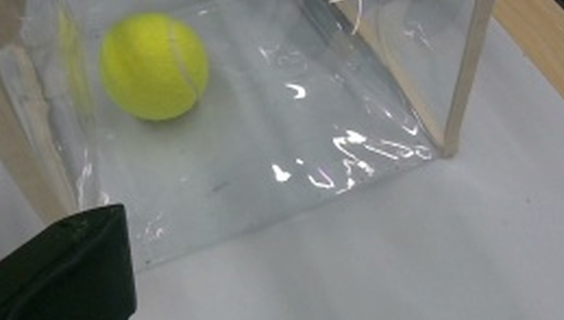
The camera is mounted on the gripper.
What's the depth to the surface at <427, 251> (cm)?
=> approx. 28.8 centimetres
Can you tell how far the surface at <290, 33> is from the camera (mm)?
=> approx. 386 millimetres
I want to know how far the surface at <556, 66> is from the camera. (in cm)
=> approx. 40.2 centimetres
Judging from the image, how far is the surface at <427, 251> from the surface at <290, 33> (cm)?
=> approx. 20.4 centimetres
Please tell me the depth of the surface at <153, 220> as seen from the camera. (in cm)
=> approx. 29.6 centimetres
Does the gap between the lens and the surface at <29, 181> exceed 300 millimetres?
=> no
